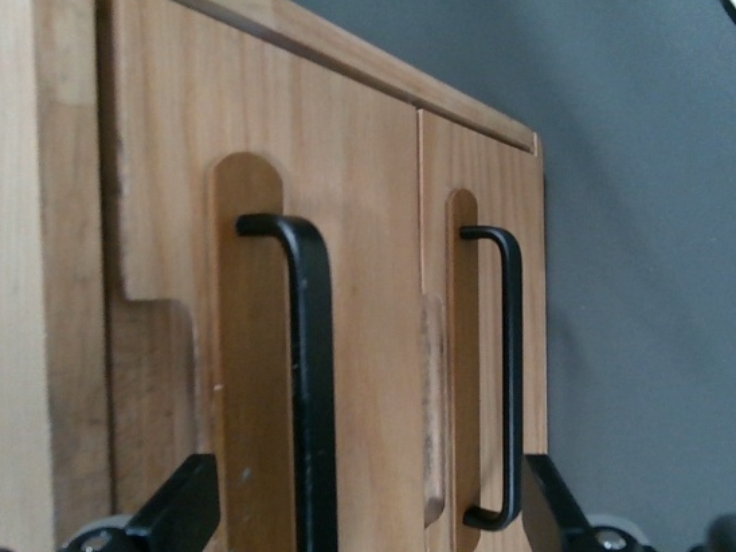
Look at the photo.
Comparing the point at (490, 167) and the point at (191, 26), the smaller distance from the camera belongs to the point at (191, 26).
Of the point at (276, 293) and the point at (55, 195), the more distant from the viewpoint is the point at (276, 293).
The distance from the camera to the point at (51, 411) comes out to 13.9 centimetres.
Relative to the camera, the point at (227, 155) sits at a depth of 18.1 centimetres.
The point at (447, 536) has a depth from the camera of 26.8 centimetres.
